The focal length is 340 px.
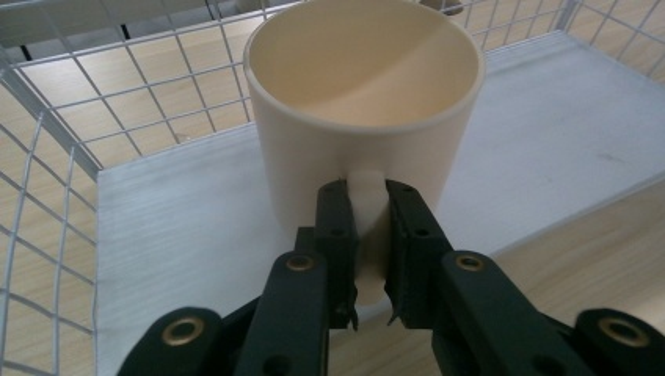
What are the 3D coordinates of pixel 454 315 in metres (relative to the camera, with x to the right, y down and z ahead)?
(0.023, 0.025, 0.065)

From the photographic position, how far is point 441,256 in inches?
3.01

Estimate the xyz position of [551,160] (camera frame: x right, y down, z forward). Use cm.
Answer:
(13.5, -1.7, 20.9)

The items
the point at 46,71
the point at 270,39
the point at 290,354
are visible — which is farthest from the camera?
the point at 46,71

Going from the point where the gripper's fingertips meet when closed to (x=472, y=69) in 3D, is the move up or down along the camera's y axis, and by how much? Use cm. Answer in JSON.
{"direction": "up", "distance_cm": 5.0}

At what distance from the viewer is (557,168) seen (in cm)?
20.5

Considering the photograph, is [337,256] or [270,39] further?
[270,39]

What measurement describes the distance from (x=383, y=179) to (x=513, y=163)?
0.143 meters

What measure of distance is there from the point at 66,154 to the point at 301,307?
27.3cm

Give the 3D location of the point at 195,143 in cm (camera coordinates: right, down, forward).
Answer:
(-9.3, -3.0, 23.0)

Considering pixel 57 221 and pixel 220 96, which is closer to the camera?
pixel 57 221

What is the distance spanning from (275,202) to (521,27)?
0.316 m

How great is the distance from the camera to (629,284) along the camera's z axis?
17.6 cm

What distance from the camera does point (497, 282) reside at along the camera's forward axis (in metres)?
0.065

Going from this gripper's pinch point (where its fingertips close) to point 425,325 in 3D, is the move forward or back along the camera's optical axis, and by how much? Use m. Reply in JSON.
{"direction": "back", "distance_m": 0.031}

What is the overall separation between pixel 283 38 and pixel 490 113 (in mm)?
160

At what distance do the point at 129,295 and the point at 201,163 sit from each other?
0.287ft

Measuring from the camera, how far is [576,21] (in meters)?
0.339

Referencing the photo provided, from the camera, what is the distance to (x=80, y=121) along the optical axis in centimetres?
27.0

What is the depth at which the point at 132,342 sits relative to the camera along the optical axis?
0.152 m

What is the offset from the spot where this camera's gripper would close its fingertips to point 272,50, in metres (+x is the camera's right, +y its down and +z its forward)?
(-0.036, -0.066, 0.032)

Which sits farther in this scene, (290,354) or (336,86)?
(336,86)

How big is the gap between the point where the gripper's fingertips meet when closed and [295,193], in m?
0.033

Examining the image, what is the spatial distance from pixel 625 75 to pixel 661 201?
0.112 m

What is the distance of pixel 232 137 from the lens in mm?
232

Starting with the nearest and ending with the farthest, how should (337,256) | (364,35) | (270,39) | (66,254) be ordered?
1. (337,256)
2. (270,39)
3. (364,35)
4. (66,254)

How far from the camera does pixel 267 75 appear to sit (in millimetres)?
149
